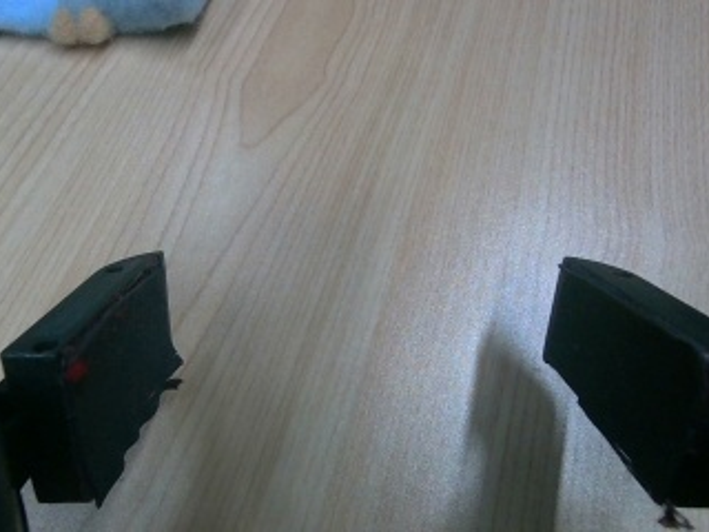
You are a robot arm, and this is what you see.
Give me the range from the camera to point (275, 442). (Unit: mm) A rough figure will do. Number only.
99
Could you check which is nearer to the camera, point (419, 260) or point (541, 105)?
point (419, 260)
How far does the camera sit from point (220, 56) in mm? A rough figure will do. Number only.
147
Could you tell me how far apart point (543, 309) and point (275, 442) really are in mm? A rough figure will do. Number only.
68
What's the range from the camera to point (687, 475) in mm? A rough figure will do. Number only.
69
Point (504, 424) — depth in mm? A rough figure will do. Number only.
104
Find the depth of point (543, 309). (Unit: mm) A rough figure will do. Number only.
117
